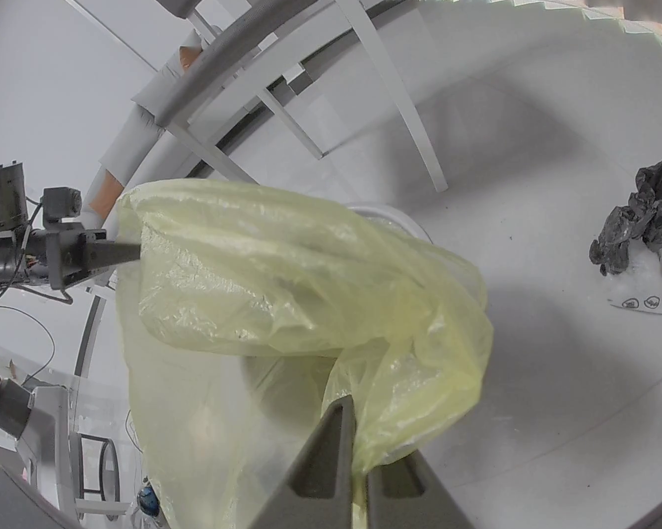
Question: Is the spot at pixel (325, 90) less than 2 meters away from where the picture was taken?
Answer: Yes

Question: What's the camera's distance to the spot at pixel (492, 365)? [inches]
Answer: 12.2

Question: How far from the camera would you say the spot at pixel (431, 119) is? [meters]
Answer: 0.618

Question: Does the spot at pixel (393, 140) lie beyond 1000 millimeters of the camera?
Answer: No

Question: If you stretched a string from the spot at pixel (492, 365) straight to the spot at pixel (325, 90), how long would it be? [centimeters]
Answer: 139.1

